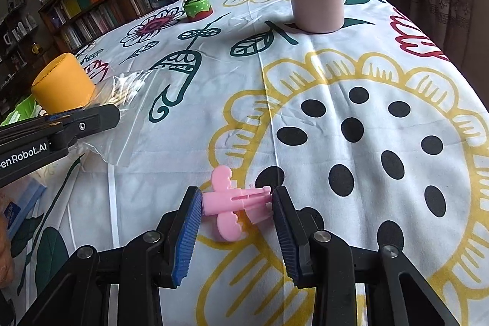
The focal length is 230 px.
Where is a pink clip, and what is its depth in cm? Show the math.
Pixel: (225, 200)
Opposite edges: (204, 192), (262, 220)
Span in the image = sqrt((262 - 204)^2 + (220 - 192)^2) = 64 px
True span: about 3.5 cm
Distance from the camera = focal length * true span / span in the image = 230 * 3.5 / 64 = 12.6 cm
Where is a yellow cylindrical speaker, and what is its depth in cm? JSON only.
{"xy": [62, 86], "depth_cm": 19.6}
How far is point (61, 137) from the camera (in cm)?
9.5
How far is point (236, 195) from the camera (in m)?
0.13
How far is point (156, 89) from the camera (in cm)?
23.7
